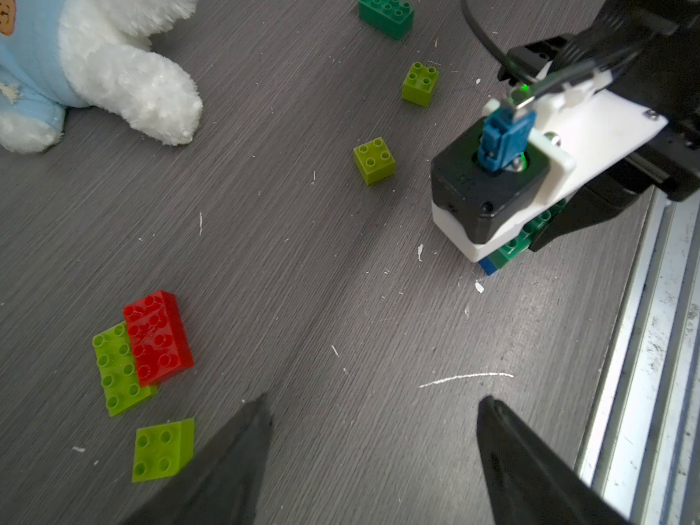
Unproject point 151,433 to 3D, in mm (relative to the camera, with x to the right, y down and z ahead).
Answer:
(-141, 114, 224)

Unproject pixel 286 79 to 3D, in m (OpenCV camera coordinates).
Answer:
(-0.072, -0.200, 0.341)

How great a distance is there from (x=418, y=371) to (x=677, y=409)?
0.208m

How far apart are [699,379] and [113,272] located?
51.2 cm

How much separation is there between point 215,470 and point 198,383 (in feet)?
0.665

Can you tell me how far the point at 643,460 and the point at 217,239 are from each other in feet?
1.285

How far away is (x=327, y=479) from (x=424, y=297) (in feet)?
0.498

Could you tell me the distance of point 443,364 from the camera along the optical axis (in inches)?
9.53

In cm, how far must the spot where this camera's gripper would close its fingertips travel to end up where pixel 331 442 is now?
16.0

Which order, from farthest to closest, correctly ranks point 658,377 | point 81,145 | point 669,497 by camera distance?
point 81,145 → point 658,377 → point 669,497

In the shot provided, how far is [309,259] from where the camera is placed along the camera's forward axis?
27.5cm

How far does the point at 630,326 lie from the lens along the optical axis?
0.788 ft

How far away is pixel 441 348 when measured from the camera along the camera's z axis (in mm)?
246

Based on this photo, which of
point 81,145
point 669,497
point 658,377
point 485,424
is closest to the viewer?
point 485,424

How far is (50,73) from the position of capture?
287 millimetres

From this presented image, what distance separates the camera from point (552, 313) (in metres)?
0.249

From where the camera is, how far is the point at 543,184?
104 millimetres

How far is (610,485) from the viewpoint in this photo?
211 mm

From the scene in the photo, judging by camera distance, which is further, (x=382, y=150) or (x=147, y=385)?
(x=382, y=150)

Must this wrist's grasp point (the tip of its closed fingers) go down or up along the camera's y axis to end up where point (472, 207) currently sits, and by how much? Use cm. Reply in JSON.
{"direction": "up", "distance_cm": 6.5}

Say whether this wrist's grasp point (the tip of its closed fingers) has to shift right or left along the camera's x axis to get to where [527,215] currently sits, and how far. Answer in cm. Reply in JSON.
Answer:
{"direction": "right", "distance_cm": 6.5}

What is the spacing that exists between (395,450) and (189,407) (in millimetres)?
166

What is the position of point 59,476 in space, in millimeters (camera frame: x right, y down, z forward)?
(-215, 149, 240)

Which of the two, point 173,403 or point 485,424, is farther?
point 173,403

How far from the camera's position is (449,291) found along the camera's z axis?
0.259 metres

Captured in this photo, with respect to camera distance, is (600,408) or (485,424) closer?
(485,424)

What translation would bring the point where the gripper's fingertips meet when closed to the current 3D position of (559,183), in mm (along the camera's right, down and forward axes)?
(69, -74, 3)
